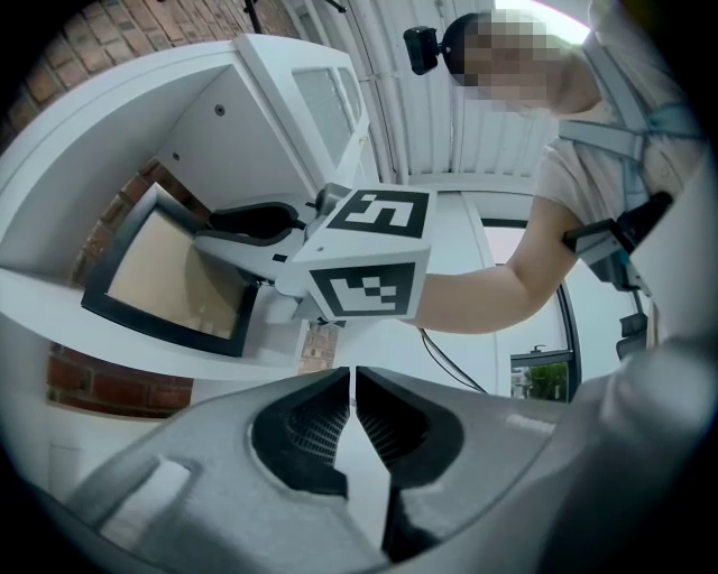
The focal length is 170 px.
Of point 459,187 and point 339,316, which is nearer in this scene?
point 339,316

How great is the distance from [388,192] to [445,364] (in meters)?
1.162

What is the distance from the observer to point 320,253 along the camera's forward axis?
0.076 m

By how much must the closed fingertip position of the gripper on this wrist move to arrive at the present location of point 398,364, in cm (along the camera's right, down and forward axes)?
(26.6, 47.3, 90.6)

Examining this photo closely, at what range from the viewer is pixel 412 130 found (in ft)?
4.124

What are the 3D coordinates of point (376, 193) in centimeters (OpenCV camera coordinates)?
(1.3, -6.0, 10.5)

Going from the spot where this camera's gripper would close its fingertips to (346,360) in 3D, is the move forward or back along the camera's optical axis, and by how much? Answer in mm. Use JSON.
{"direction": "forward", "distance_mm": 735}

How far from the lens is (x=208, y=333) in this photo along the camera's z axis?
0.123m

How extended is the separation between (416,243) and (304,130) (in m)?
0.225

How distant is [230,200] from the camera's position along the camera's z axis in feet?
0.784

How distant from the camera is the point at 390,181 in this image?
1.429 meters

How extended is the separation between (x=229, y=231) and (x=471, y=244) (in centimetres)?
161.5

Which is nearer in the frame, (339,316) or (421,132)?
(339,316)

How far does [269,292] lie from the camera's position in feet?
0.817

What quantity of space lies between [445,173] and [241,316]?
2.231 meters

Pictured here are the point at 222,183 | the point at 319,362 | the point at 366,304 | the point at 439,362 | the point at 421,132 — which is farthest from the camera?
the point at 421,132

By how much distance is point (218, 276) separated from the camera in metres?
0.141

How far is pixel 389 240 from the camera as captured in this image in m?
0.073

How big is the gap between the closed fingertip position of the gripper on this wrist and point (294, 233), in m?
0.112

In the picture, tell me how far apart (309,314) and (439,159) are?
2139mm

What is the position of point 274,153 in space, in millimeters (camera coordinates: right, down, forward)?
(-102, -163, 168)

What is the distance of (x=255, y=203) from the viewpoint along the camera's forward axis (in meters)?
0.139

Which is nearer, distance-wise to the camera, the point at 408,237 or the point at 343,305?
the point at 408,237

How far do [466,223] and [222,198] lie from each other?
69.25 inches

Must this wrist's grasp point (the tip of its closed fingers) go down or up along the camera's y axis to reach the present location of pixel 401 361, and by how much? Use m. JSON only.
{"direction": "down", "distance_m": 0.452}

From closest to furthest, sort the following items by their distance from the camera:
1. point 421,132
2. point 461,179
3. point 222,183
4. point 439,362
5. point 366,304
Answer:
point 366,304 < point 222,183 < point 439,362 < point 421,132 < point 461,179

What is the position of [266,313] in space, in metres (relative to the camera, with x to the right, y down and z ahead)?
(-0.134, 0.044, 0.233)
